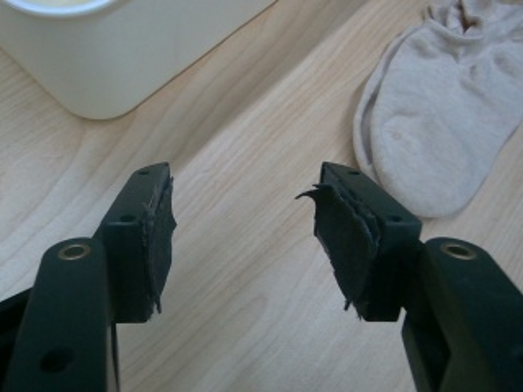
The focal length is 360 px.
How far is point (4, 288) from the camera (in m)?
0.15
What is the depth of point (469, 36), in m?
0.24
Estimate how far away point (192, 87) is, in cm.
20.4
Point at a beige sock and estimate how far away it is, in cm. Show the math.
Position in the image: (453, 82)
Opposite edges: (383, 56), (511, 135)
Size in pixels = √((511 - 383)² + (135 - 56)²) = 150 px
Actual size ≈ 9.2 cm
Distance = focal length · actual size / size in pixels = 360 · 9.2 / 150 = 22.1 cm
